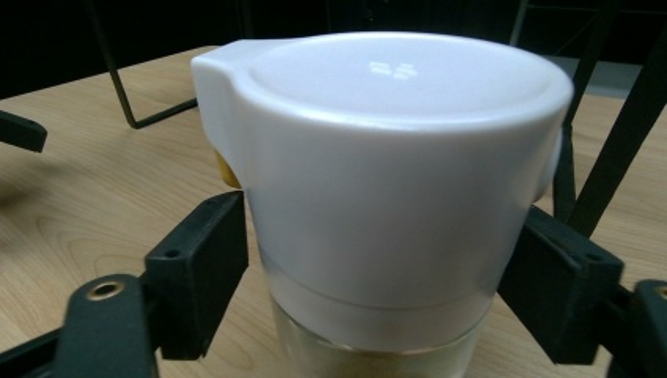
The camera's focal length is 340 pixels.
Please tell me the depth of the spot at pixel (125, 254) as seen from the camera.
~22.4 centimeters

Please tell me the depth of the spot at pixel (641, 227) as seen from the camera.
~23.3 centimeters

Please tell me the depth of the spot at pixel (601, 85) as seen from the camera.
~113.0 centimeters

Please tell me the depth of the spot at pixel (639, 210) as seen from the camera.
~24.7 centimeters

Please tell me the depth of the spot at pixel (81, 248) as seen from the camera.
~22.9 centimeters

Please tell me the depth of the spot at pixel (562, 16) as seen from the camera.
~126.3 centimeters

